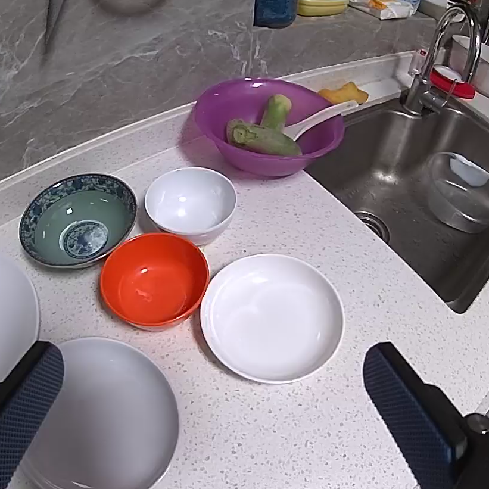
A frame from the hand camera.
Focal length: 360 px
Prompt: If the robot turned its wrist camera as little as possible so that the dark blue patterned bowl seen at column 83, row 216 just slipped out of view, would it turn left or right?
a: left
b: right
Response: b

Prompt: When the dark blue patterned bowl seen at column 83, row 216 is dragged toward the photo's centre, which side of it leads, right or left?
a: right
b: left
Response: a

